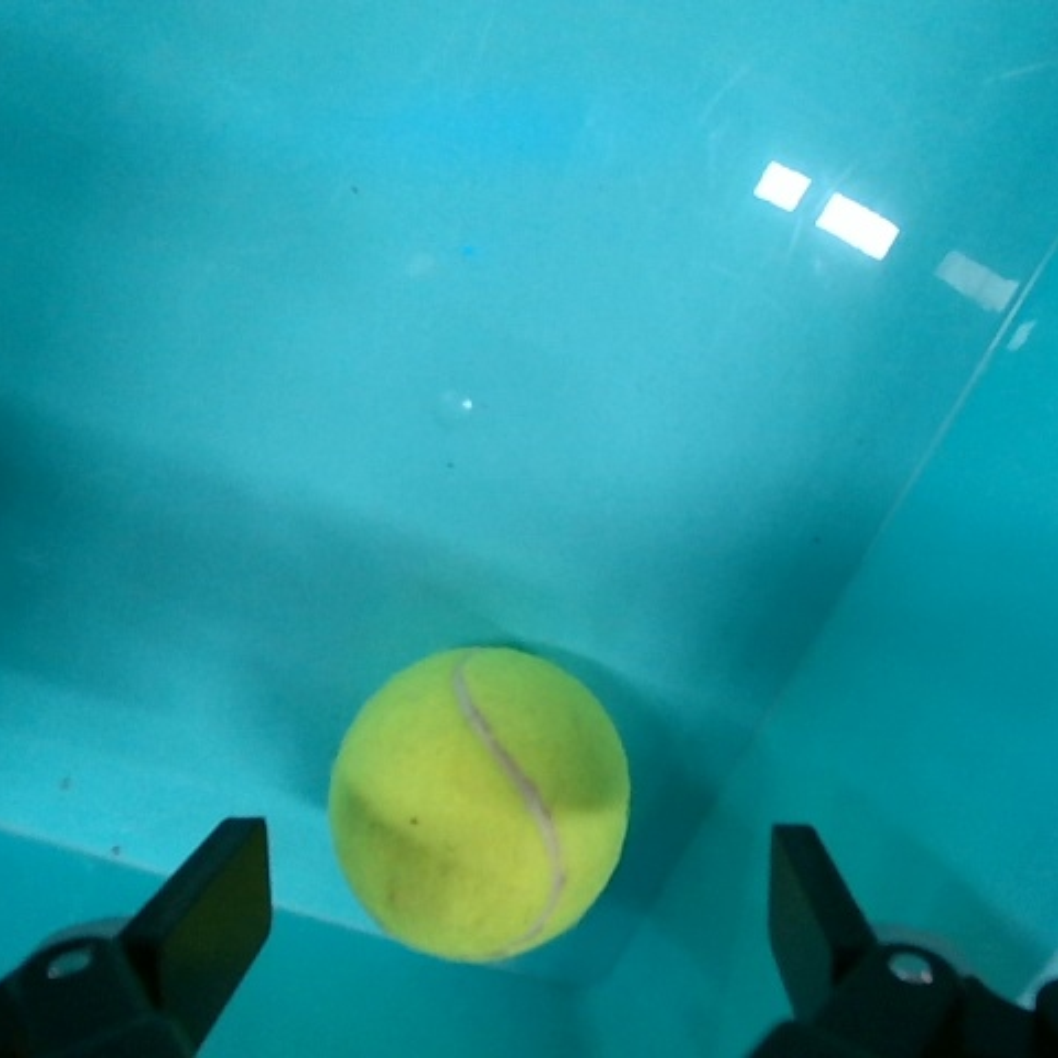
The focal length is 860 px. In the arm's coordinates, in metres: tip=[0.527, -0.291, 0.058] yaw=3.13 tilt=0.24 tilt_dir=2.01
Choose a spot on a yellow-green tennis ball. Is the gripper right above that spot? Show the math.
Yellow-green tennis ball: pixel (481, 787)
Where the gripper would land: (526, 834)
Offset right in the picture ≈ -0.008 m
Offset up in the picture ≈ 0.009 m
Picture right, in the arm's axes = (cos(yaw), sin(yaw)) = (cos(3.13), sin(3.13)) = (-1.000, 0.012)
Picture up, in the arm's axes = (-sin(yaw), cos(yaw)) = (-0.012, -1.000)
Move = offset right * picture right + offset up * picture up = -0.008 * (-1.000, 0.012) + 0.009 * (-0.012, -1.000) = (0.008, -0.009) m
New position = tip + move = (0.527, -0.291) + (0.008, -0.009) = (0.535, -0.300) m
Distance to move = sqrt(0.008^2 + (-0.009)^2) = 0.012 m
Lined up (within 0.02 m)? 0.012 < 0.02, so yes
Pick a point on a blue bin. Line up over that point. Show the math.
Blue bin: pixel (794, 369)
Where the gripper would land: (526, 834)
Offset right in the picture ≈ 0.065 m
Offset up in the picture ≈ 0.082 m
Picture right, in the arm's axes = (cos(yaw), sin(yaw)) = (cos(3.13), sin(3.13)) = (-1.000, 0.012)
Picture up, in the arm's axes = (-sin(yaw), cos(yaw)) = (-0.012, -1.000)
Move = offset right * picture right + offset up * picture up = 0.065 * (-1.000, 0.012) + 0.082 * (-0.012, -1.000) = (-0.066, -0.081) m
New position = tip + move = (0.527, -0.291) + (-0.066, -0.081) = (0.461, -0.372) m
Distance to move = sqrt((-0.066)^2 + (-0.081)^2) = 0.104 m
Lined up before the move (within 0.02 m)? 0.104 >= 0.02, so no
